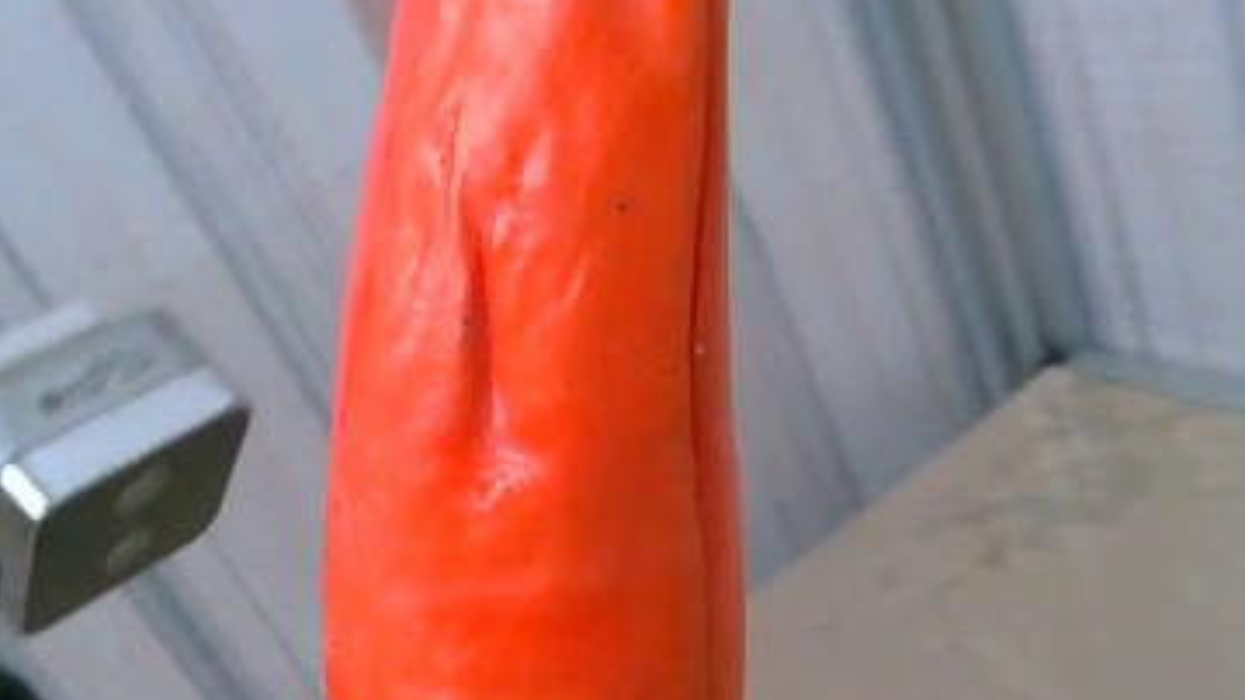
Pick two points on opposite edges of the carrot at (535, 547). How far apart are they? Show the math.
Real size ≈ 2.3 cm
Opposite edges: (327, 547), (740, 547)
Apparent size = 740 - 327 = 413 px
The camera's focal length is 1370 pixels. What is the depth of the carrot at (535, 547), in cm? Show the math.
Distance = focal length × real size / apparent size = 1370 × 2.3 / 413 = 7.6 cm
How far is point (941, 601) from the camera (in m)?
0.627
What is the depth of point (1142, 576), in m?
0.583
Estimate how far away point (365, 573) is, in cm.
7.4
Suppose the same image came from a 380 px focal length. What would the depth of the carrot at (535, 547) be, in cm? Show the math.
Distance = focal length × real size / apparent size = 380 × 2.3 / 413 = 2.1 cm
